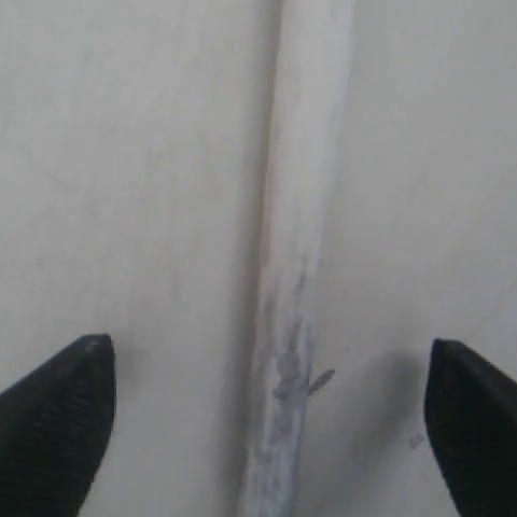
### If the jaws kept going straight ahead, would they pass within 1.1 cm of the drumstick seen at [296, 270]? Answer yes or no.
No

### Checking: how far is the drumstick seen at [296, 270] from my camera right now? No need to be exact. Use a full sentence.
The picture puts the drumstick seen at [296, 270] at a depth of 11 cm.

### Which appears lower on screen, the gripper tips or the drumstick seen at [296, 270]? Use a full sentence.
The gripper tips are lower in the photo.

